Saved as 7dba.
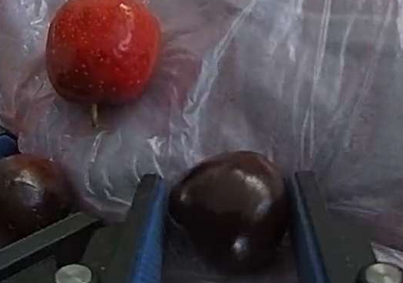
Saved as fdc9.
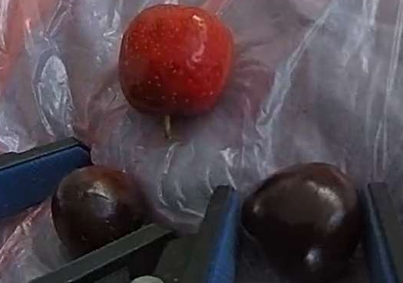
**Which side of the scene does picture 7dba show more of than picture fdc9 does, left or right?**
right

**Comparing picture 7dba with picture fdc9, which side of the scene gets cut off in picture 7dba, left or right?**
left

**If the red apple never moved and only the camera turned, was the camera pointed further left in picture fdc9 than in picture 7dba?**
yes

